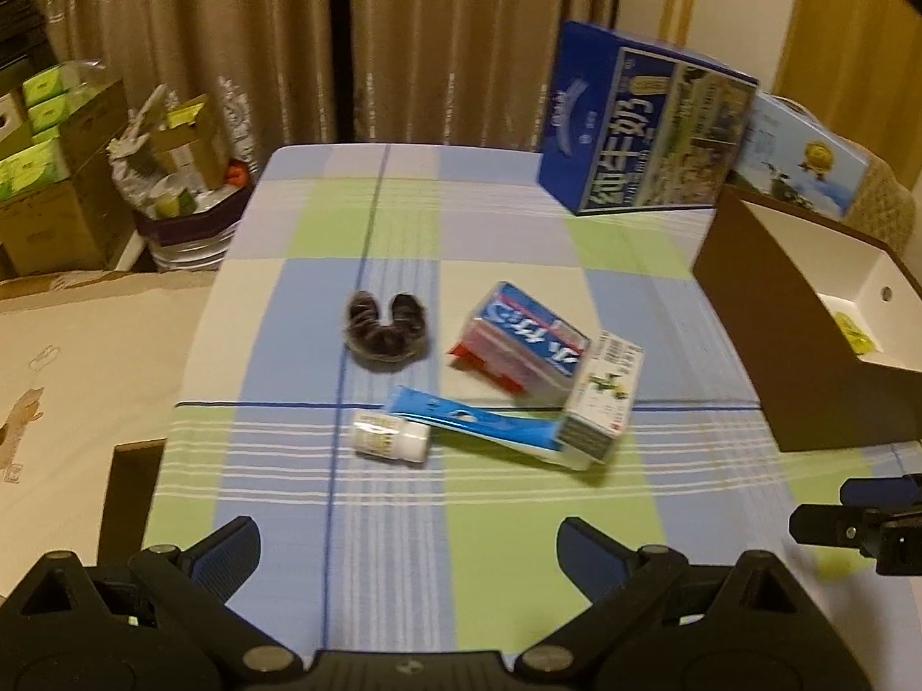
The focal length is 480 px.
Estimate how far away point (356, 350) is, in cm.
33.9
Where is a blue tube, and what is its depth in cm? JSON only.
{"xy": [479, 426], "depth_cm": 30.3}
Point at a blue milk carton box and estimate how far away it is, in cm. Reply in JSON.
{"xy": [639, 154], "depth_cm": 45.0}
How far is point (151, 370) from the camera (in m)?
0.702
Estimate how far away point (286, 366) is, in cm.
35.3
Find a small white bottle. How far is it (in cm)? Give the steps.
Pixel: (392, 437)
Opposite edges: (352, 430), (428, 445)
Size in the image = √((428 − 352)² + (445 − 430)²) = 77 px
True size ≈ 4.8 cm
Depth = focal length × true size ÷ size in the image = 480 × 4.8 ÷ 77 = 29.9 cm
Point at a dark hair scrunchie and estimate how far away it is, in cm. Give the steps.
Pixel: (384, 328)
Opposite edges: (346, 327), (427, 330)
Size in the image = √((427 − 346)² + (330 − 327)²) = 81 px
True size ≈ 5.8 cm
Depth = focal length × true size ÷ size in the image = 480 × 5.8 ÷ 81 = 34.4 cm
